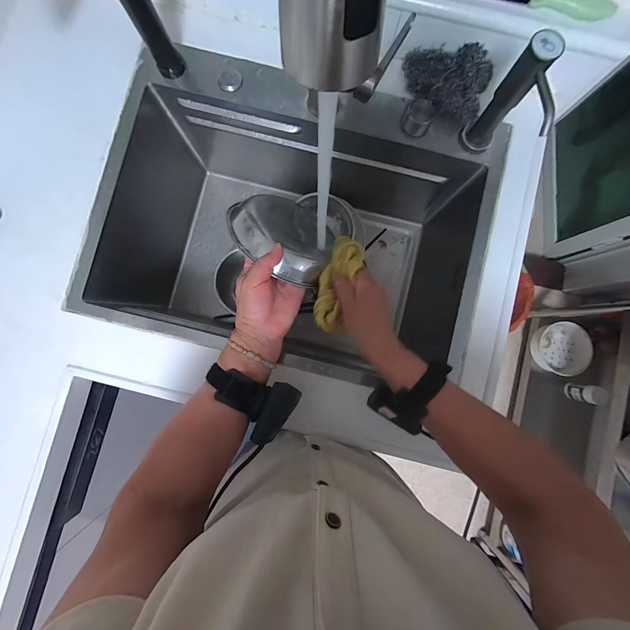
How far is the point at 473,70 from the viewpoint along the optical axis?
37.2 centimetres

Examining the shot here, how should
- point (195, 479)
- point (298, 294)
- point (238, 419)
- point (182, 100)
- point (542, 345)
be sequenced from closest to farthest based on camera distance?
point (195, 479) < point (238, 419) < point (298, 294) < point (182, 100) < point (542, 345)

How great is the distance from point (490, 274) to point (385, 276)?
24.8 cm

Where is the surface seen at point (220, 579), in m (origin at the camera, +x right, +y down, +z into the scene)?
(-0.058, 0.161, 0.164)

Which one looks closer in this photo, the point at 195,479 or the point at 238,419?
the point at 195,479

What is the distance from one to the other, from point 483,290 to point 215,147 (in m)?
0.645

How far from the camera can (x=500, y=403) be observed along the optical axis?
126.8cm

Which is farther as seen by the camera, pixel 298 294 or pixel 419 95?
pixel 419 95

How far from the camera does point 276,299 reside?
0.330m

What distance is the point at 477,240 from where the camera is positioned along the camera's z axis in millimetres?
414

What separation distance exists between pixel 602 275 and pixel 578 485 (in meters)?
1.440

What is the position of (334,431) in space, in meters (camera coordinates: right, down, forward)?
(0.029, 0.175, 0.403)

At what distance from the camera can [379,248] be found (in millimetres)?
640

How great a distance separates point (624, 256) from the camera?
1.079 metres

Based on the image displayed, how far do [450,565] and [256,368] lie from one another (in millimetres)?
228

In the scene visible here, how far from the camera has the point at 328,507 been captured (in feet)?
0.693

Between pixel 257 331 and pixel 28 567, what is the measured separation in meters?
0.511

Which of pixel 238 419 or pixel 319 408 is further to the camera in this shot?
pixel 319 408

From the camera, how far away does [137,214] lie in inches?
19.12

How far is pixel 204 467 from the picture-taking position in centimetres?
26.7

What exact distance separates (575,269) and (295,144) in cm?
151.4

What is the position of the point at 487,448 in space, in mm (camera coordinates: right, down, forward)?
(155, 120, 241)

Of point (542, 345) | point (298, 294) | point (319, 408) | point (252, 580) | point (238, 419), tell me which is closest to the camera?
point (252, 580)
